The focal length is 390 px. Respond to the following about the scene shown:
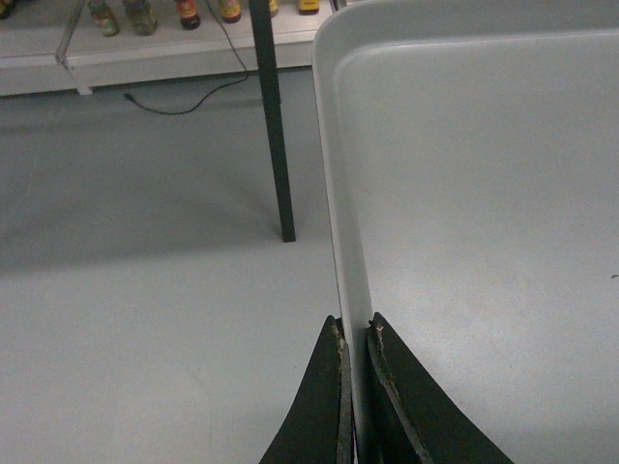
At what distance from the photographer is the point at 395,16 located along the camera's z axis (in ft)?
0.516

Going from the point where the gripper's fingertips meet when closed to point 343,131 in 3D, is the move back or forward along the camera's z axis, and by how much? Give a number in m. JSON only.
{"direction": "forward", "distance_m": 0.042}

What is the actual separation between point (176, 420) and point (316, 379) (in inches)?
36.22

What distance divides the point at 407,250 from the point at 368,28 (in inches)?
3.88

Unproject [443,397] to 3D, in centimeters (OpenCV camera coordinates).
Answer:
(2.3, 2.9, 6.9)

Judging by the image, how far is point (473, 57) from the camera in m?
0.156

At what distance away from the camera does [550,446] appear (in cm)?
9.9

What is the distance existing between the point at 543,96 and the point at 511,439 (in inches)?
4.70

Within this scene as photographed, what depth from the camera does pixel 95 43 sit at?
1.285 meters

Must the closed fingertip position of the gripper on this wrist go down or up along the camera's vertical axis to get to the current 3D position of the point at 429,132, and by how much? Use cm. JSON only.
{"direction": "up", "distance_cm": 6.1}

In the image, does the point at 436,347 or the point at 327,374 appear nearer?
the point at 327,374

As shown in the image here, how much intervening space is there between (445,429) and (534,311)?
0.059 m

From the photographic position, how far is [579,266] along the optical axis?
0.400 ft

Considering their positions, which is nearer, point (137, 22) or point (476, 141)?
point (476, 141)

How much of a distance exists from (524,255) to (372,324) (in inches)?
2.22

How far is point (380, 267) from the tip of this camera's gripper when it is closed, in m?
0.022

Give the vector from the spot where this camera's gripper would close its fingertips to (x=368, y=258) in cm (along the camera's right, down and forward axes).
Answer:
(0.7, -1.7, 1.6)

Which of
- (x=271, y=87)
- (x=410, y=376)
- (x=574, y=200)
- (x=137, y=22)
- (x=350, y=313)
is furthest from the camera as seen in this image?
(x=137, y=22)

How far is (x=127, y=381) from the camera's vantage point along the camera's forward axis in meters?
0.897

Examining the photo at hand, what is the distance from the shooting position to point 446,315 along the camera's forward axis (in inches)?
4.08

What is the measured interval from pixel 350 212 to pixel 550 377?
73 mm

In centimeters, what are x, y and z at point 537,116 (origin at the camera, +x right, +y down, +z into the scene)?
(7.9, -4.4, 13.9)

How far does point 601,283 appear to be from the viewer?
0.123 meters

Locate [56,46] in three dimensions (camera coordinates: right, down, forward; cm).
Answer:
(-84.8, -62.9, 127.0)

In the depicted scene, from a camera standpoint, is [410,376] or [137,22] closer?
[410,376]

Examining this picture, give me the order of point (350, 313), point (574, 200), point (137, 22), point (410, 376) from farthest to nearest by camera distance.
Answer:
point (137, 22) > point (574, 200) > point (350, 313) > point (410, 376)

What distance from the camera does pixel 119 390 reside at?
0.888 m
